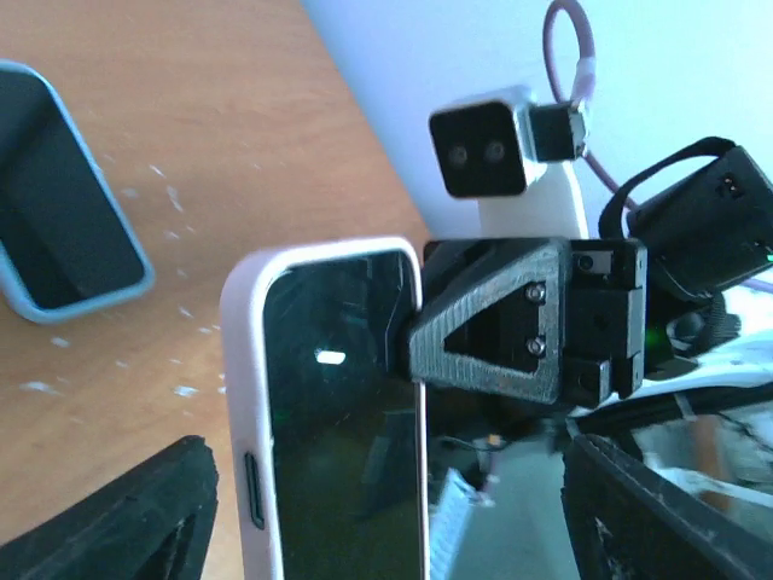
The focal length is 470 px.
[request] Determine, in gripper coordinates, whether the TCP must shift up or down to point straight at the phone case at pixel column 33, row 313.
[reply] down
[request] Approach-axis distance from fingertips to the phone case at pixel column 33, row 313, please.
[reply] 0.133 meters
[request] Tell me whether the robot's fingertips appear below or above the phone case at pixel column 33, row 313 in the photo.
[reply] below
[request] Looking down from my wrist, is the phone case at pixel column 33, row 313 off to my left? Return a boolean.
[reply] true
